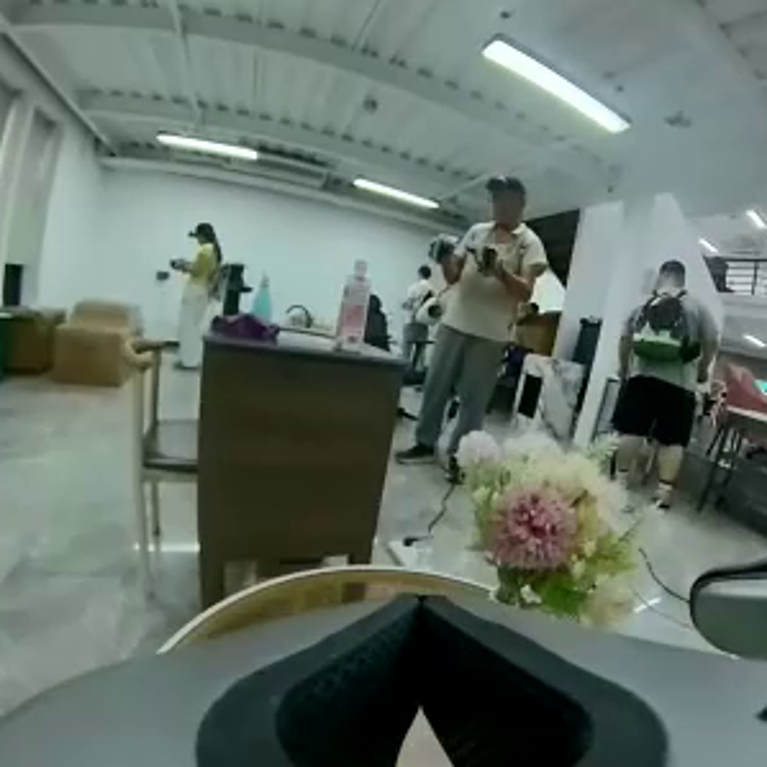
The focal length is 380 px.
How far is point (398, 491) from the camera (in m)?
1.923
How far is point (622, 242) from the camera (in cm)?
334.3
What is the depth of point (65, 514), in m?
1.077
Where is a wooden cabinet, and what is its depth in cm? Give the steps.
Position in the image: (298, 457)
Opposite edges: (197, 467), (386, 479)
Apparent size = sqrt((386 - 197)^2 + (479 - 467)^2) = 189 px
Real size ≈ 45.4 cm
Distance from the camera = focal length * real size / apparent size = 380 * 45.4 / 189 = 91.3 cm
